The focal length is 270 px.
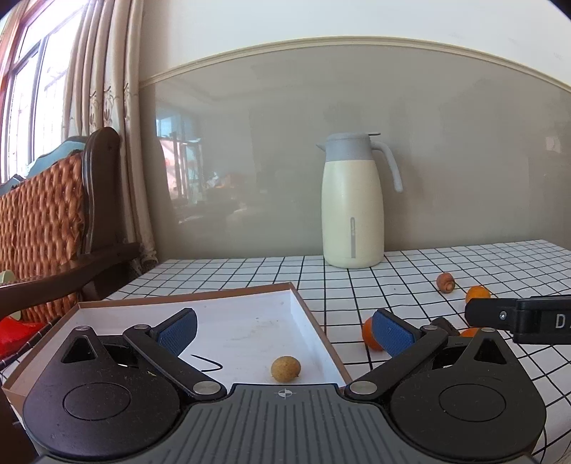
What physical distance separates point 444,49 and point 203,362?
0.89m

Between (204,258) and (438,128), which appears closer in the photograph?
(438,128)

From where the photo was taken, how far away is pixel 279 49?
563mm

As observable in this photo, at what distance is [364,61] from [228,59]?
360 millimetres

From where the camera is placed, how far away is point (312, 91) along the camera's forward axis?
58.1 cm

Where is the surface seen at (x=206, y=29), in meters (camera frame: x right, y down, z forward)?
(-0.236, -0.653, 0.577)

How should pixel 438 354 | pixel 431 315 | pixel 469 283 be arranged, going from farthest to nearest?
pixel 469 283
pixel 431 315
pixel 438 354

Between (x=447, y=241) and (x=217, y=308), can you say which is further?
(x=447, y=241)

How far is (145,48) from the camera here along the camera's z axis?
607 mm

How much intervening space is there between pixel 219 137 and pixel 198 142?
6.2 cm

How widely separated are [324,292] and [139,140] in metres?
0.65

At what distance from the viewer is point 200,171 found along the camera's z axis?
667 mm

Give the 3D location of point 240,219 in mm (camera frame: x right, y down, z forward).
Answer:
(-115, -69, 681)

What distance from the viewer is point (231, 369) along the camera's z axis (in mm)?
255

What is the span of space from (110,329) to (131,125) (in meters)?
0.57

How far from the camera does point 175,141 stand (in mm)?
657

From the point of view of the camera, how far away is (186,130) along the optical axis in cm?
64.6

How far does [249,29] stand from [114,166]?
54.2 centimetres

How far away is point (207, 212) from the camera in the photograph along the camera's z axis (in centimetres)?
69.0

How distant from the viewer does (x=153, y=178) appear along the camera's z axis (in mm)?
690

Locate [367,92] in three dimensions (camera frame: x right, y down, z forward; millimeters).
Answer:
(204, -382, 562)

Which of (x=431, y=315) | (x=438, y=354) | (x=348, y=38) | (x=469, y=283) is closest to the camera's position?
(x=438, y=354)

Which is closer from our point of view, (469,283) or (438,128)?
(469,283)
